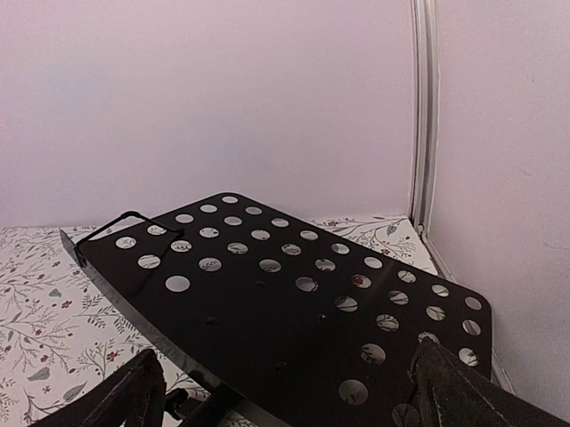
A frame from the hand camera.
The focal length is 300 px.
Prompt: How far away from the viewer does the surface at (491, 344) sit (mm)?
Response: 227 mm

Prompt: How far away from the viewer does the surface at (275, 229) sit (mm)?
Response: 371 mm

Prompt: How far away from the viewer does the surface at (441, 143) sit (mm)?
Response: 412 mm

